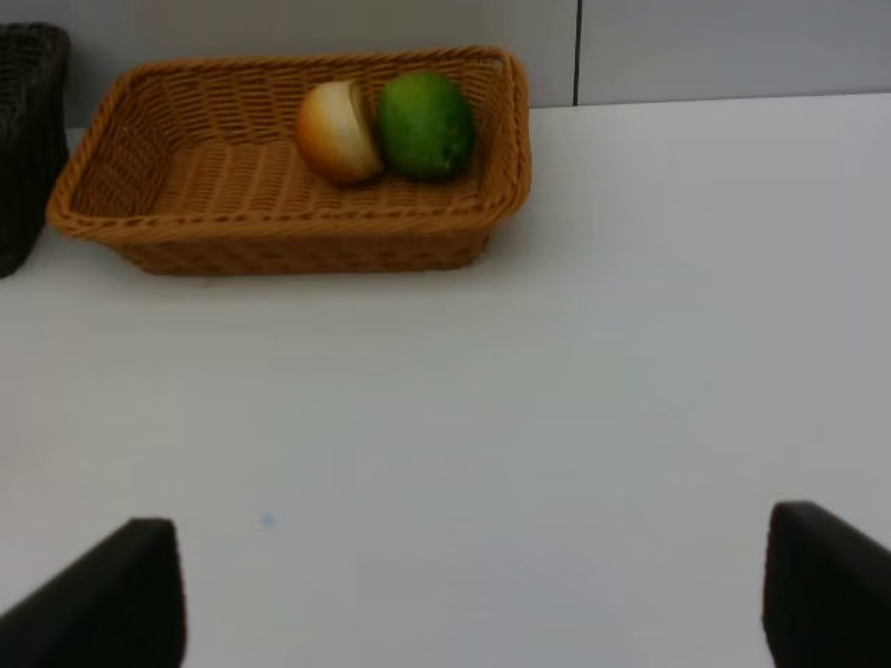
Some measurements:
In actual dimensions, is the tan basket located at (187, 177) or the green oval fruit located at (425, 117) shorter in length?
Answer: green oval fruit
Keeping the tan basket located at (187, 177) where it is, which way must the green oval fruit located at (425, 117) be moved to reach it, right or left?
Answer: left
